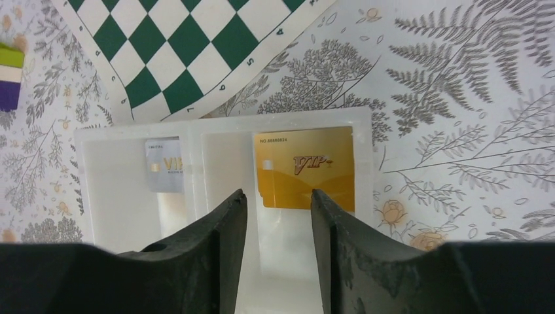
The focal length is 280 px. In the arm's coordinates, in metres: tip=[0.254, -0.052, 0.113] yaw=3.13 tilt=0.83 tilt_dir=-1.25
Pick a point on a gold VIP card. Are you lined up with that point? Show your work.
Gold VIP card: at (305, 158)
Where the gripper would land, going straight down: (317, 171)
Error right in the image ≈ -0.011 m
Error up in the image ≈ 0.011 m
Image right, in the arm's axes = (cos(yaw), sin(yaw)) = (cos(3.13), sin(3.13)) = (-1.000, 0.012)
Image up, in the arm's axes = (-sin(yaw), cos(yaw)) = (-0.012, -1.000)
Move = error right × image right + error up × image up = -0.011 × (-1.000, 0.012) + 0.011 × (-0.012, -1.000) = (0.011, -0.011) m
Goal = tip + move = (0.254, -0.052) + (0.011, -0.011) = (0.265, -0.063) m
Distance to move = √(0.011² + (-0.011)²) = 0.016 m
Lined up (within 0.02 m)? 0.016 < 0.02, so yes
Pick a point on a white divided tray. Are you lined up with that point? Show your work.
White divided tray: at (135, 216)
Where the gripper would land, going straight down: (317, 171)
Error right in the image ≈ -0.182 m
Error up in the image ≈ -0.051 m
Image right, in the arm's axes = (cos(yaw), sin(yaw)) = (cos(3.13), sin(3.13)) = (-1.000, 0.012)
Image up, in the arm's axes = (-sin(yaw), cos(yaw)) = (-0.012, -1.000)
Move = error right × image right + error up × image up = -0.182 × (-1.000, 0.012) + (-0.051) × (-0.012, -1.000) = (0.183, 0.049) m
Goal = tip + move = (0.254, -0.052) + (0.183, 0.049) = (0.437, -0.003) m
Distance to move = √(0.183² + 0.049²) = 0.189 m
Lined up (within 0.02 m)? 0.189 ≥ 0.02, so no
